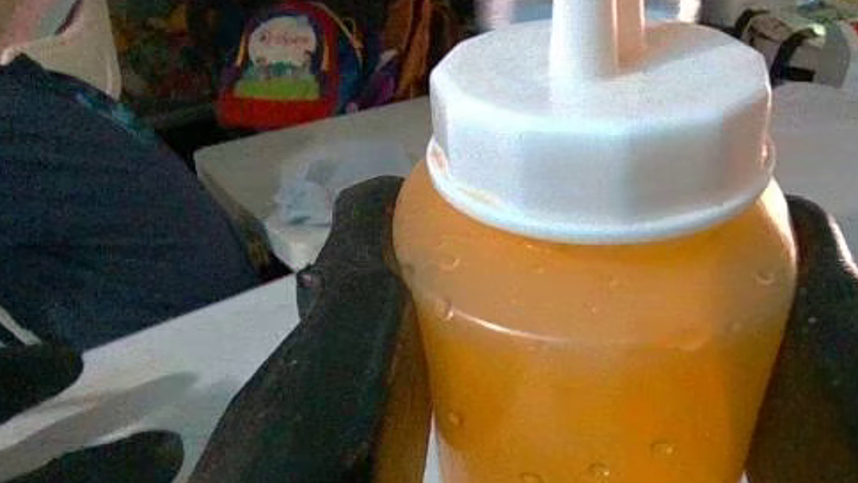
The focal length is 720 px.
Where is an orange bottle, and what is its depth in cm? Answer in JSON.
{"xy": [592, 238], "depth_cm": 6.2}
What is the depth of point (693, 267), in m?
0.065
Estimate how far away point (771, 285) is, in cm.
6.7
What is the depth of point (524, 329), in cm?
6.4
